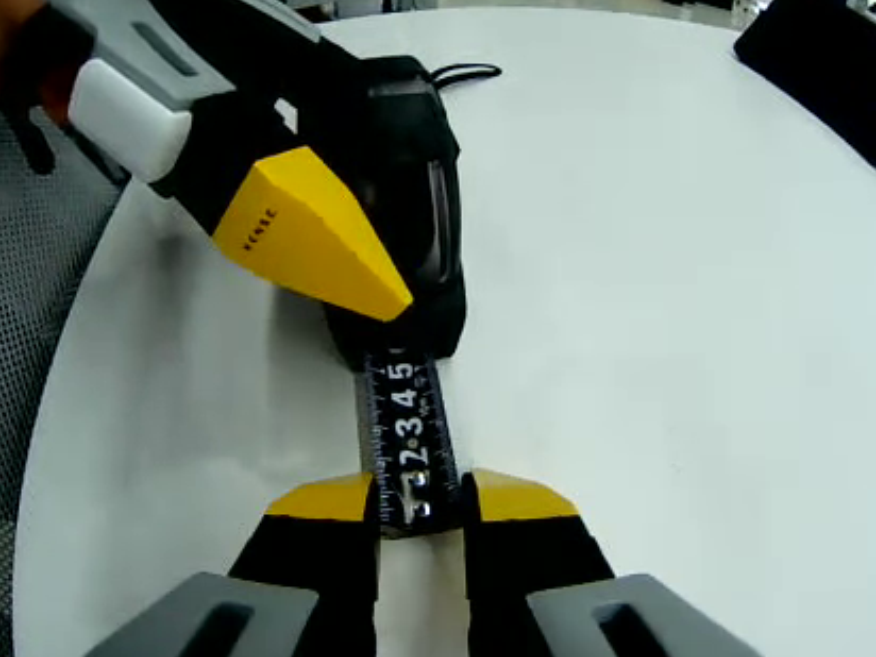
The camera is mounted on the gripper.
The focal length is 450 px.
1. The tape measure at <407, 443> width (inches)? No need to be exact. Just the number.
1
